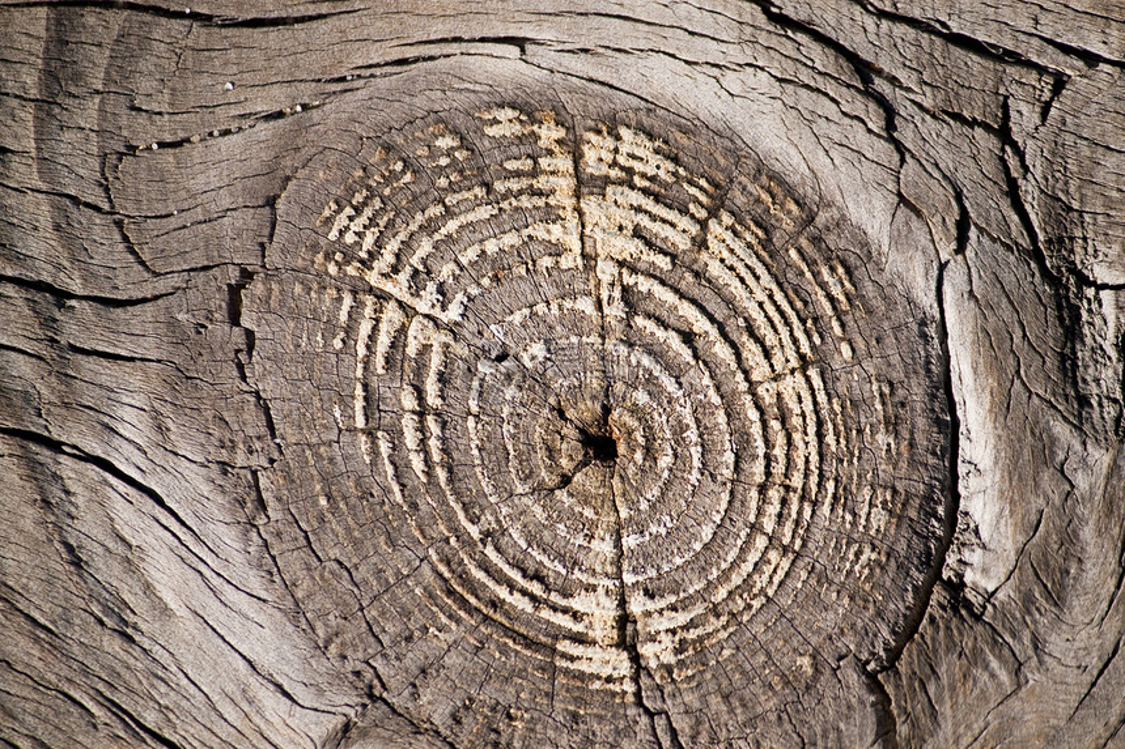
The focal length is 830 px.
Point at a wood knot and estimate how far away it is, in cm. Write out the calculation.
Position in the image: (593, 418)
Opposite edges: (274, 267), (917, 570)
Span in pixels = sqrt((917 - 274)^2 + (570 - 267)^2) = 711 px
Physical span: about 6.0 cm
Distance from the camera = focal length * physical span / span in pixels = 830 * 6.0 / 711 = 7.0 cm
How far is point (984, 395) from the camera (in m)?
0.07
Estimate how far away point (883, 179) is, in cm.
6.7
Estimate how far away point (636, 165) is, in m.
0.07
